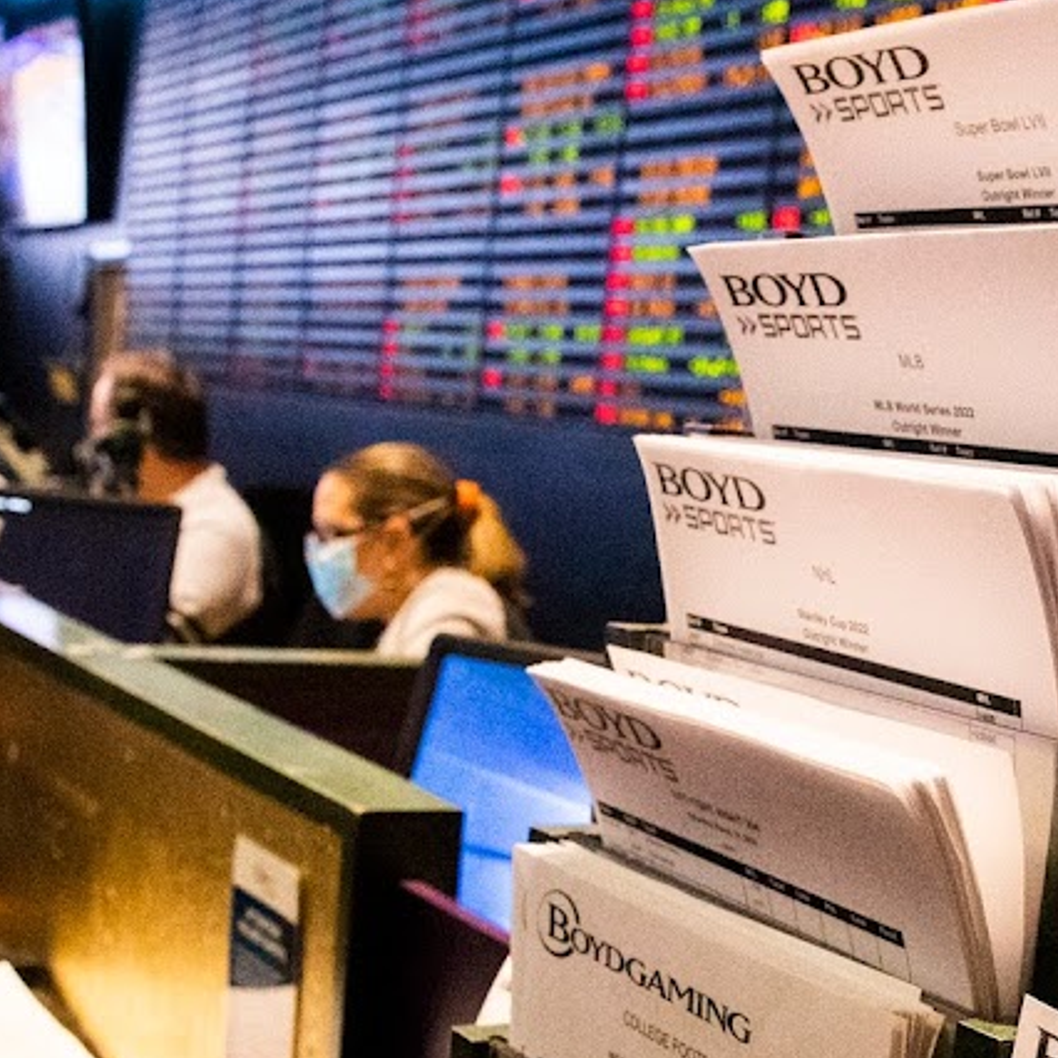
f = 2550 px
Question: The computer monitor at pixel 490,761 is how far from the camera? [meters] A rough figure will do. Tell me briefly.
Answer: Estimated at 1.8 metres.

